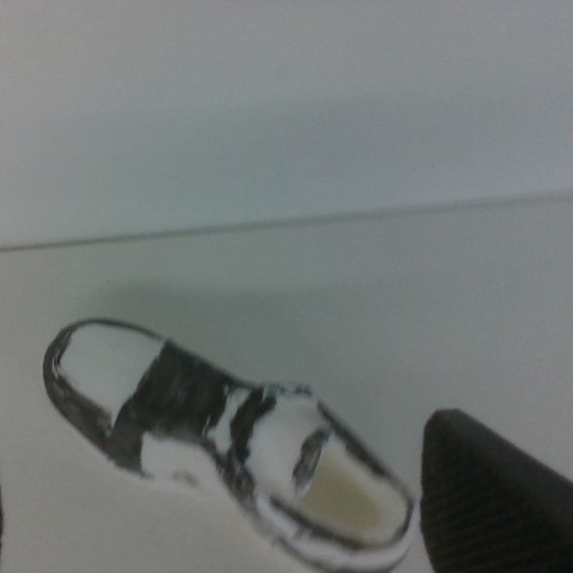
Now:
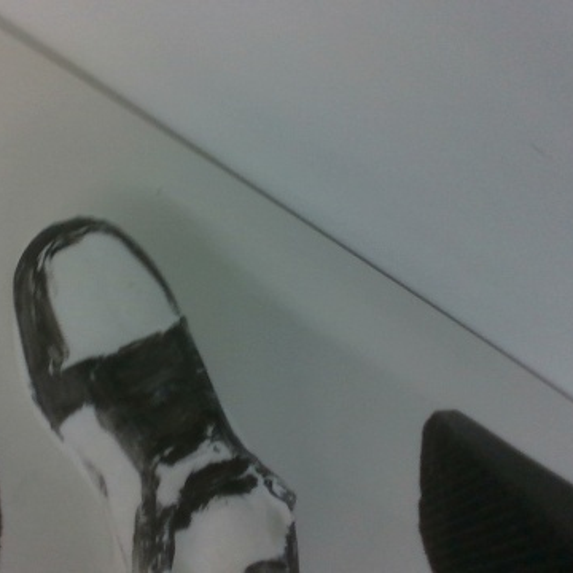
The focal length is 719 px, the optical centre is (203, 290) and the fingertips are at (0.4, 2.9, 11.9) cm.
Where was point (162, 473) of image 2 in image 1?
[213, 434]
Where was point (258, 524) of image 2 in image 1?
[293, 419]
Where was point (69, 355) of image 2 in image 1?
[111, 415]
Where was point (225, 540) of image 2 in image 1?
[277, 444]
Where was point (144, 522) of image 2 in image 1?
[223, 474]
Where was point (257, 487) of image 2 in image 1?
[278, 398]
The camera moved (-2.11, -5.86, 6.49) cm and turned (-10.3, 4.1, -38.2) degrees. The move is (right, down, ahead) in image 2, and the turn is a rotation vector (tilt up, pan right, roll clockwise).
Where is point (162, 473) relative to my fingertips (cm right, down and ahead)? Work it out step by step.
Same point in image 1: (213, 434)
Lens distortion: small
Corrected for the turn = (213, 434) rotated by (10.3, -4.1, 38.2) degrees = (117, 272)
Disparity in y = 272 − 473 = -201 px
Pixels from centre = 272 − 290 = -18 px
Depth = (focal length × move down − pixels from centre × move ahead) ÷ disparity = (719 × (-5.86) − (-18) × 6.49) ÷ (-201) = (-4213.34 − (-116.82)) ÷ (-201) = -4096.52 ÷ (-201) = 20.4 cm
Right of the camera = (x − centre x) × depth ÷ focal length = (162 − 203) × 20.4 ÷ 719 = -1.2 cm
Down from the camera = (y − centre y) × depth ÷ focal length = (473 − 290) × 20.4 ÷ 719 = 5.2 cm
From the fingertips = (right, down, depth) − fingertips = (-1.2, 5.2, 20.4) − (0.4, 2.9, 11.9) = (-1.6, 2.3, 8.5) cm
If I closed now, would that point be between the fingertips? no
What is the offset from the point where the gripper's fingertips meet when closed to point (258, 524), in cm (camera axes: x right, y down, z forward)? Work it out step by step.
Same point in image 1: (293, 419)
Lens distortion: small
Corrected for the turn = (293, 419) rotated by (10.3, -4.1, 38.2) degrees = (188, 308)
Disparity in y = 308 − 524 = -216 px
Pixels from centre = 308 − 290 = 18 px
Depth = (focal length × move down − pixels from centre × move ahead) ÷ disparity = (719 × (-5.86) − 18 × 6.49) ÷ (-216) = (-4213.34 − 116.82) ÷ (-216) = -4330.16 ÷ (-216) = 20.0 cm
Right of the camera = (x − centre x) × depth ÷ focal length = (258 − 203) × 20.0 ÷ 719 = 1.5 cm
Down from the camera = (y − centre y) × depth ÷ focal length = (524 − 290) × 20.0 ÷ 719 = 6.5 cm
From the fingertips = (right, down, depth) − fingertips = (1.5, 6.5, 20.0) − (0.4, 2.9, 11.9) = (1.1, 3.6, 8.1) cm
If I closed now, would that point be between the fingertips? no
